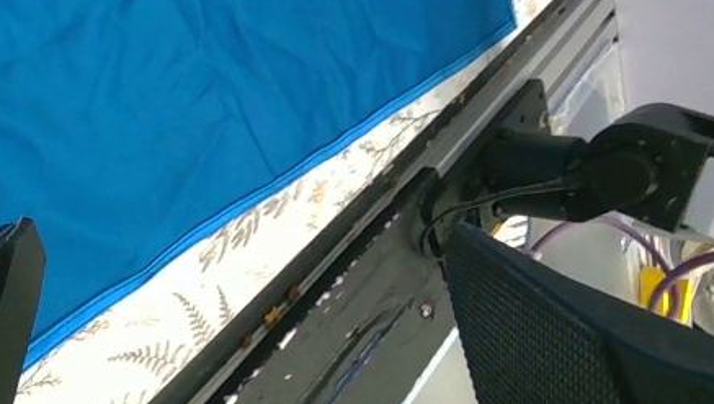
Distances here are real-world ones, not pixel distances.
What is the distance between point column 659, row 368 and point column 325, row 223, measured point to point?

~0.34 m

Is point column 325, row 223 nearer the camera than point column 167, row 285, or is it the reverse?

point column 167, row 285

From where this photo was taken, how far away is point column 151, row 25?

~0.30 m

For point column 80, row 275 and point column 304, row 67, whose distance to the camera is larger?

point column 304, row 67

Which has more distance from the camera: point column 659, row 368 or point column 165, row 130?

point column 165, row 130

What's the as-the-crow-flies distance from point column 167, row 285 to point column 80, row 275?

~0.05 m

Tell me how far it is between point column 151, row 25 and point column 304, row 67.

~0.11 m

